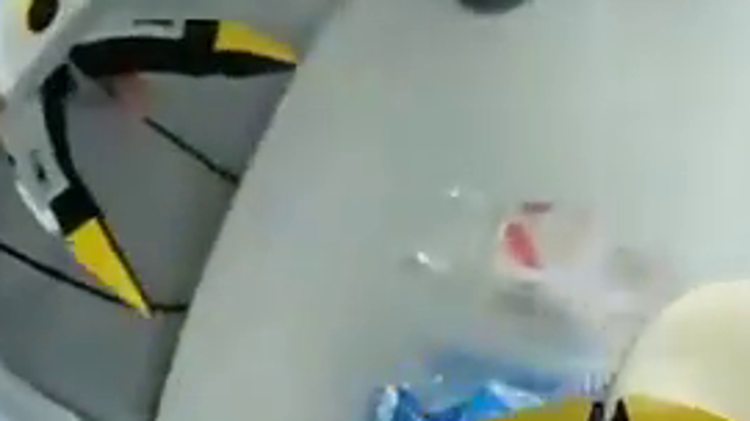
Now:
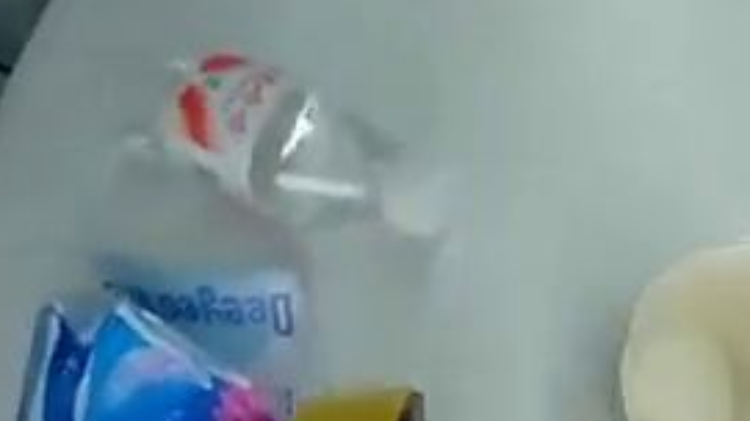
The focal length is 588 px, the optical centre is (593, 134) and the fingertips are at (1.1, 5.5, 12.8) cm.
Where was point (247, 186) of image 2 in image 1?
[564, 294]
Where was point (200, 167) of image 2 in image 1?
[525, 282]
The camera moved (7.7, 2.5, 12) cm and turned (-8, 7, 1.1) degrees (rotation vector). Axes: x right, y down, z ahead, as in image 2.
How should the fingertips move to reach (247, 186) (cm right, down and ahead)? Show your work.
In image 1: (564, 294)
Lens distortion: too large to triangulate
Depth ≈ 18.4 cm
Right of the camera ≈ -12.4 cm
Down from the camera ≈ 1.9 cm
Offset = (right, down, depth) − fingertips = (-12.4, 1.9, 18.4) − (1.1, 5.5, 12.8) = (-13.5, -3.6, 5.6) cm
Between the fingers? no
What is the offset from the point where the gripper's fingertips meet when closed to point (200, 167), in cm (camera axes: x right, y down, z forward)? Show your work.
In image 1: (525, 282)
Lens distortion: too large to triangulate
Depth ≈ 18.5 cm
Right of the camera ≈ -14.8 cm
Down from the camera ≈ 1.2 cm
Offset = (right, down, depth) − fingertips = (-14.8, 1.2, 18.5) − (1.1, 5.5, 12.8) = (-15.9, -4.3, 5.7) cm
Between the fingers? no
